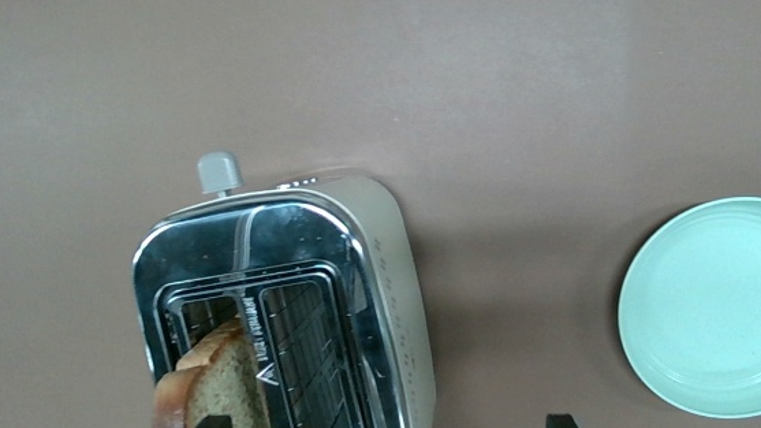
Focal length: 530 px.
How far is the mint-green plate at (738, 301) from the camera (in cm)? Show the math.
True span ≈ 19.6 cm
Edge pixels: (737, 198), (737, 416)
Span in pixels = 416 - 198 = 218 px
Distance = focal length × true span / span in pixels = 530 × 19.6 / 218 = 47.7 cm
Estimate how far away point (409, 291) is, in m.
0.415
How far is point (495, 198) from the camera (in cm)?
47.6
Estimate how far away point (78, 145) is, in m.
0.498
